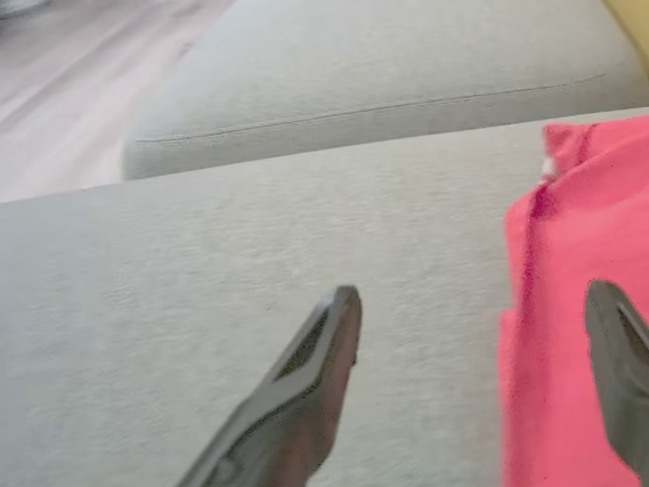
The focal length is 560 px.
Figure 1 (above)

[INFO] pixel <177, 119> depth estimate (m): 0.61
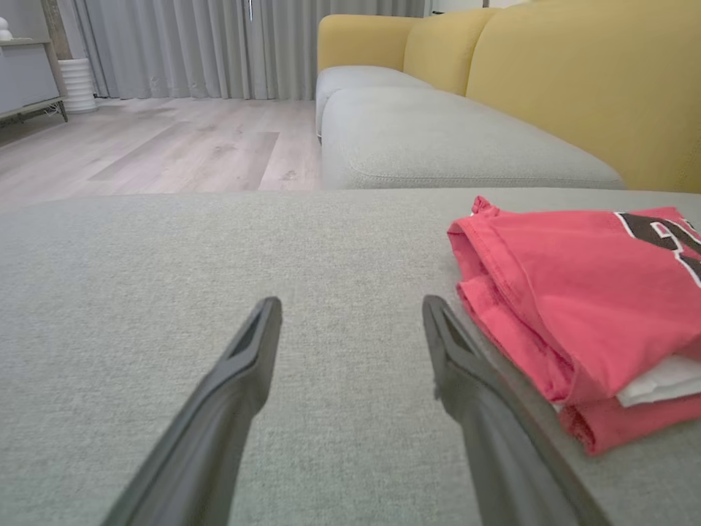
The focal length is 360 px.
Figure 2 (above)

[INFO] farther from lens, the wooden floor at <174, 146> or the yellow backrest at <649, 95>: wooden floor
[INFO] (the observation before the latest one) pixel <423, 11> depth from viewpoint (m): 0.62
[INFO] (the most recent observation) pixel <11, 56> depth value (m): 1.88
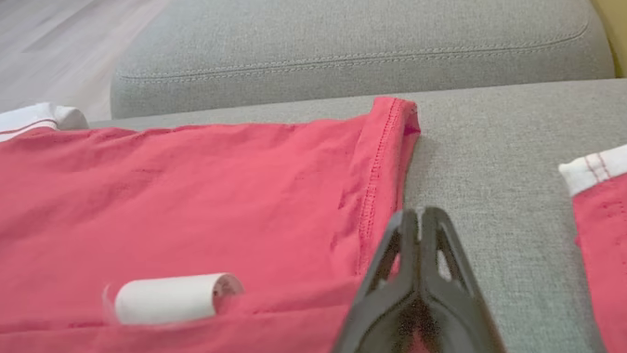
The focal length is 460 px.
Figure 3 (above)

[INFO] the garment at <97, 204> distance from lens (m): 0.26
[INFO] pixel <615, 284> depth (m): 0.13
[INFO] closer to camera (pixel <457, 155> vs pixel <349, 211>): pixel <349, 211>
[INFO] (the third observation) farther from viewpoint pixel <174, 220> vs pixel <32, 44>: pixel <32, 44>
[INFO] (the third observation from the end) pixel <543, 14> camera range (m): 0.57
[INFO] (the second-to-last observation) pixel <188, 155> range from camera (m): 1.79
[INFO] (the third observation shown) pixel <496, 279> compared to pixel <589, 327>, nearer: pixel <589, 327>
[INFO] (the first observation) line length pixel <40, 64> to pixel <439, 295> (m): 2.38
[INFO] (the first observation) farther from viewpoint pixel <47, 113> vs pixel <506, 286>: pixel <47, 113>
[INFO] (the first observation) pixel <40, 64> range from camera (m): 2.28
